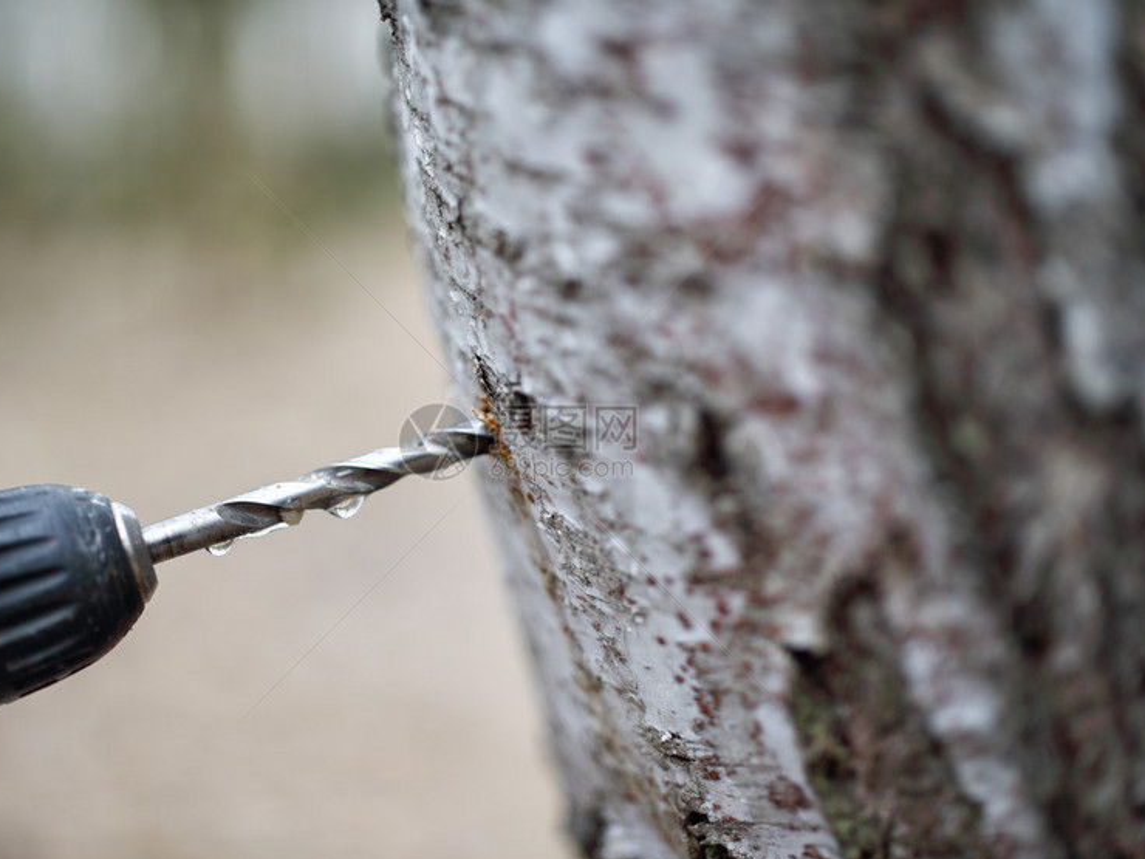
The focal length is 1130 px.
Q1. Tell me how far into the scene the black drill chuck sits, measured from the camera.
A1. 0.19 m.

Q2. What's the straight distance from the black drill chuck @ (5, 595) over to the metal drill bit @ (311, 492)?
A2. 0.06 m.

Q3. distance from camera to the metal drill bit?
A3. 0.22 m.

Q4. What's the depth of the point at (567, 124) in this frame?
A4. 0.15 m.

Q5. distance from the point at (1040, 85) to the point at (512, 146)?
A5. 0.07 m.

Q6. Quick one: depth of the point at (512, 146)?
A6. 0.15 m.

